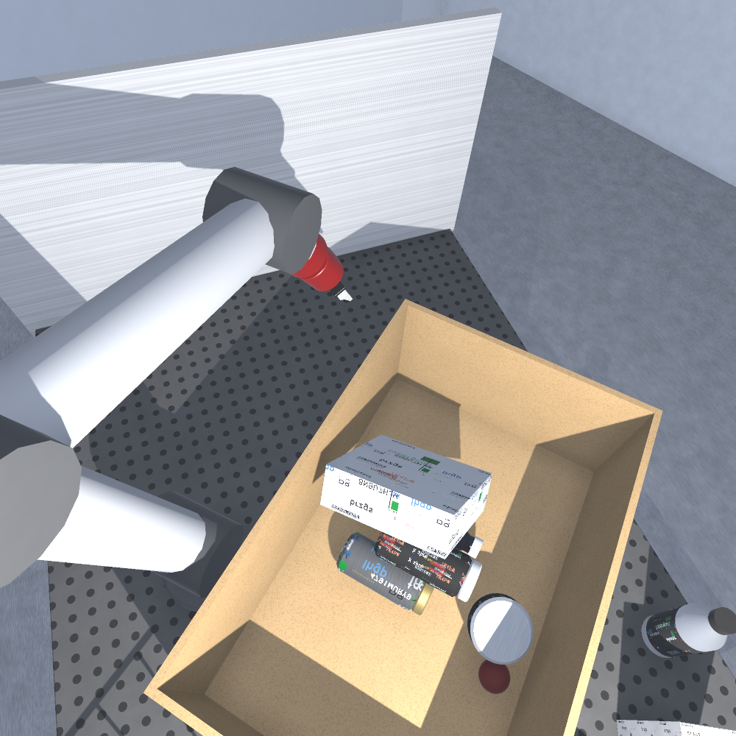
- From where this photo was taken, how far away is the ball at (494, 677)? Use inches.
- About 28.2 inches.
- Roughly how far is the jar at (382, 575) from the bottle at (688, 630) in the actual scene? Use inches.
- About 15.8 inches.
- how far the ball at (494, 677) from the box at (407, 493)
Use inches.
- About 11.4 inches.
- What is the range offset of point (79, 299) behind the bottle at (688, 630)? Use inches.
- About 13.4 inches.
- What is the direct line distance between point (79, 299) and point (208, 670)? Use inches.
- About 27.9 inches.
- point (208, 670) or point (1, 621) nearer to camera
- Point (208, 670).
